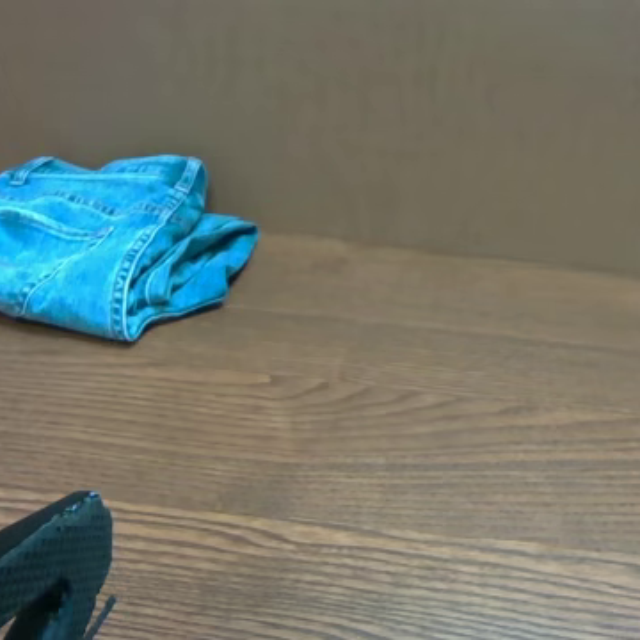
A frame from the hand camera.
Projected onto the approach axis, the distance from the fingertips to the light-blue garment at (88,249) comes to 350 mm.
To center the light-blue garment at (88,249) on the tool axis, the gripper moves 231 mm to the left and 73 mm down.
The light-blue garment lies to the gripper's left.
